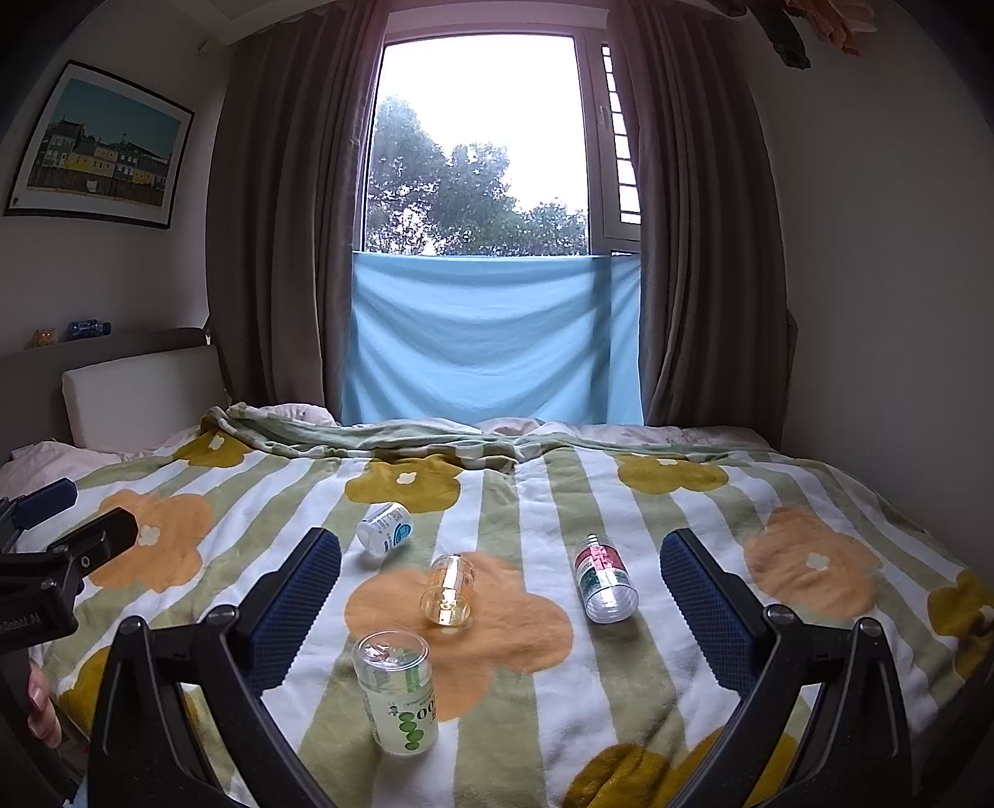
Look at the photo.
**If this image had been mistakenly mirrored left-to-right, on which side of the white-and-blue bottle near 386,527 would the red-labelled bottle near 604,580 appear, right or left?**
Left.

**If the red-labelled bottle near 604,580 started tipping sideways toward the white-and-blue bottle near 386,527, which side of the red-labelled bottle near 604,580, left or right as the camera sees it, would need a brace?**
Left.

